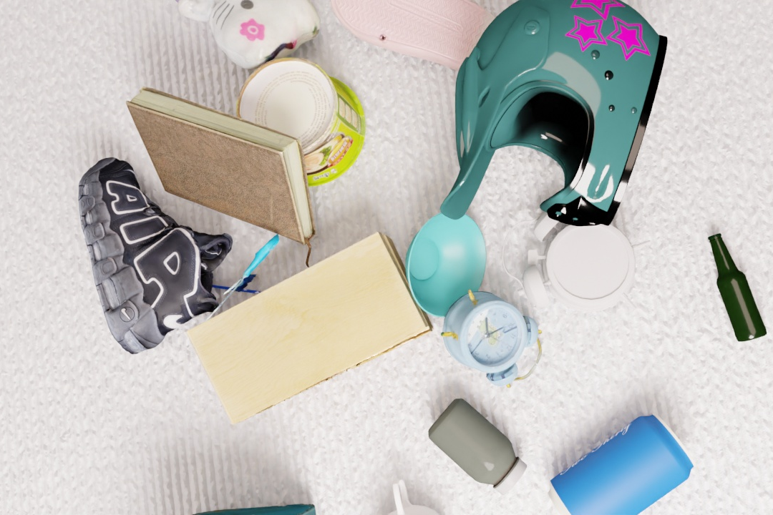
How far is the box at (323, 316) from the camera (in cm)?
76.0
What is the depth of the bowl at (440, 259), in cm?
75.8
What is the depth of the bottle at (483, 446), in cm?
73.8
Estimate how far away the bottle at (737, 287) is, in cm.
74.0
